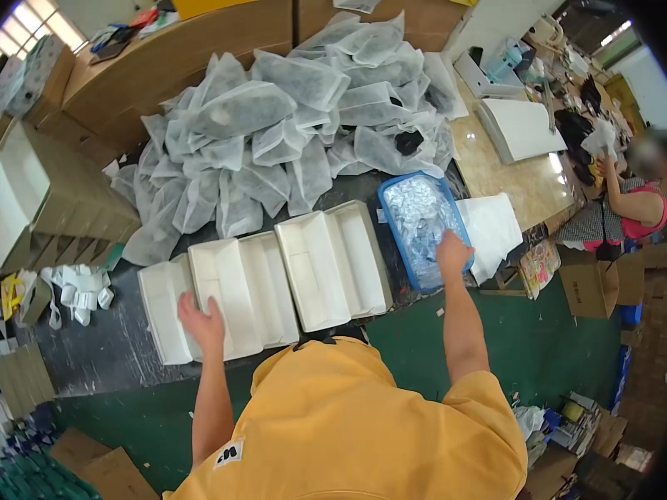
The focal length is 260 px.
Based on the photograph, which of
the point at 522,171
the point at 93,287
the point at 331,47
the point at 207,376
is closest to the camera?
the point at 207,376

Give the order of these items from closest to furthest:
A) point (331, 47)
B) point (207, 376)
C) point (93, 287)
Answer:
1. point (207, 376)
2. point (331, 47)
3. point (93, 287)

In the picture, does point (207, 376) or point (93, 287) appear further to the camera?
point (93, 287)

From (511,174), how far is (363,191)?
0.677 meters

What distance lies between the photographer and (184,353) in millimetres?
667

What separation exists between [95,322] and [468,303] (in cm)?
126.2

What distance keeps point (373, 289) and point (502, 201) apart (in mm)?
608

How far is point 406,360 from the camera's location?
147.7 centimetres

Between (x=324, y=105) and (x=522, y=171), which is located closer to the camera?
(x=324, y=105)

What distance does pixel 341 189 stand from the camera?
0.799 m

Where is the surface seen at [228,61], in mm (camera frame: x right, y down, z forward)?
(-262, -501, 492)

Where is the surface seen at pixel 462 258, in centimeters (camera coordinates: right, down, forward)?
(33.1, 1.9, 59.6)

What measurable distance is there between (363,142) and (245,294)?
559mm

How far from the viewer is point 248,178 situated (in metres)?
0.664

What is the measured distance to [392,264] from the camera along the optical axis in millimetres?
780

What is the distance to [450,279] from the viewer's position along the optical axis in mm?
552

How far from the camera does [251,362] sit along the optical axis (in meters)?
0.680

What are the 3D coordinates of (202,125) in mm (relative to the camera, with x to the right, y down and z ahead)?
(-321, -316, 525)

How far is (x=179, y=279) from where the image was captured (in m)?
0.668

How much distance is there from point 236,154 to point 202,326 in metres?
0.434

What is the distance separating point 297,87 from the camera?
579 mm

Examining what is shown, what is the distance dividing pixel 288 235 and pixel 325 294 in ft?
0.652

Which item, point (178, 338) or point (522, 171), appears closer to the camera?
point (178, 338)
